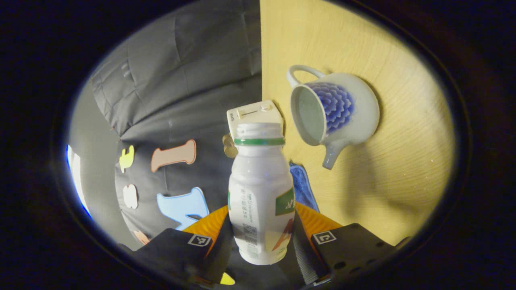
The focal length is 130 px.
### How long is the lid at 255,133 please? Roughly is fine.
about 0.03 m

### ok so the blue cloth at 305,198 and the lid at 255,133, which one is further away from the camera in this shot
the blue cloth

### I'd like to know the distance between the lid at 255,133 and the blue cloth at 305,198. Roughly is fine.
about 0.31 m

